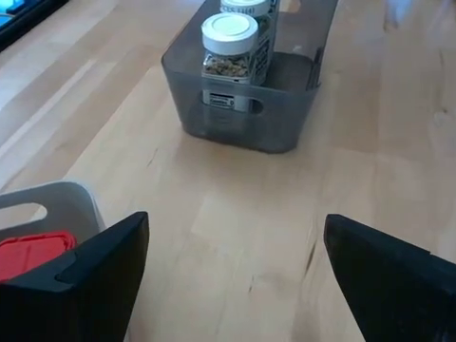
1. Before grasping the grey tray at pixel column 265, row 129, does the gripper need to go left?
No.
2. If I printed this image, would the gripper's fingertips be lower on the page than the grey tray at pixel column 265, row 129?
Yes.
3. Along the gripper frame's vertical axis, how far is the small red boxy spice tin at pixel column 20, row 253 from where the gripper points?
3.7 centimetres down.
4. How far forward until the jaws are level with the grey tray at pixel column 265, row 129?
17.8 centimetres.
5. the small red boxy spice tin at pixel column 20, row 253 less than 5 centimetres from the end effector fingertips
No.
